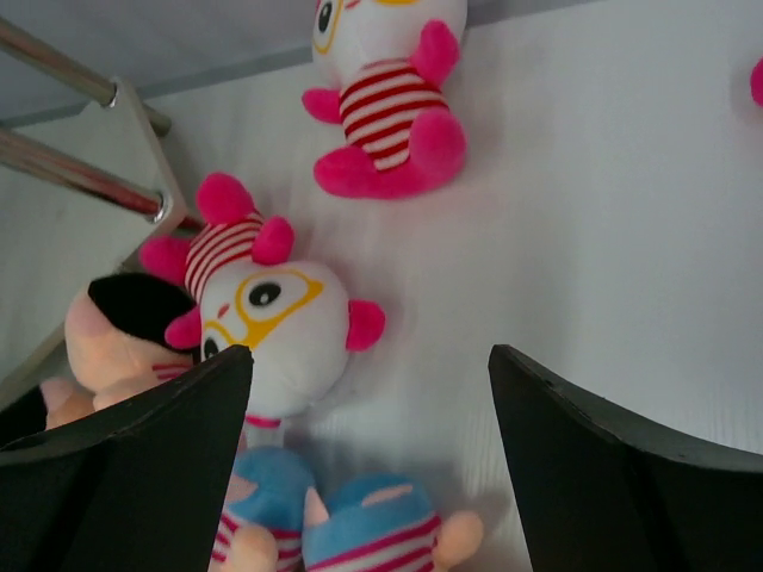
How far apart are the jaw tips and the pink-limbed toy at (x=385, y=54)?
24.2cm

